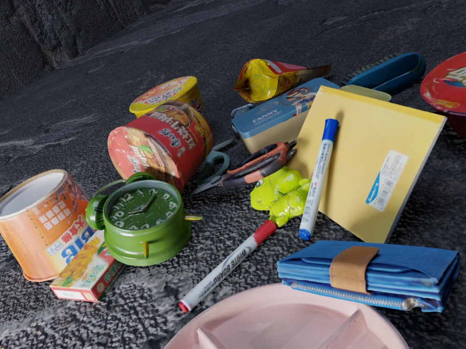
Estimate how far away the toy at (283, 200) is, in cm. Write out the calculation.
Opposite edges: (309, 179), (275, 224)
True span parallel to the image plane ≈ 7.1 cm
Span in pixels = √((309 − 275)² + (224 − 179)²) = 56 px
Focal length ≈ 450 px
Depth = focal length × true span / span in pixels = 450 × 7.1 / 56 = 57.1 cm
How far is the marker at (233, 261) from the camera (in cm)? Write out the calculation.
Opposite edges: (181, 309), (273, 222)
True span parallel to the image plane ≈ 14.3 cm
Span in pixels = √((273 − 181)² + (309 − 222)²) = 127 px
Depth = focal length × true span / span in pixels = 450 × 14.3 / 127 = 50.7 cm
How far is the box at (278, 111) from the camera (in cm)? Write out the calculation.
Opposite edges: (235, 133), (338, 85)
True span parallel to the image plane ≈ 18.1 cm
Span in pixels = √((338 − 235)² + (133 − 85)²) = 114 px
Depth = focal length × true span / span in pixels = 450 × 18.1 / 114 = 71.4 cm
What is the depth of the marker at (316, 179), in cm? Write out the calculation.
Opposite edges: (333, 118), (304, 239)
True span parallel to the image plane ≈ 14.3 cm
Span in pixels = √((333 − 304)² + (239 − 118)²) = 124 px
Depth = focal length × true span / span in pixels = 450 × 14.3 / 124 = 51.9 cm
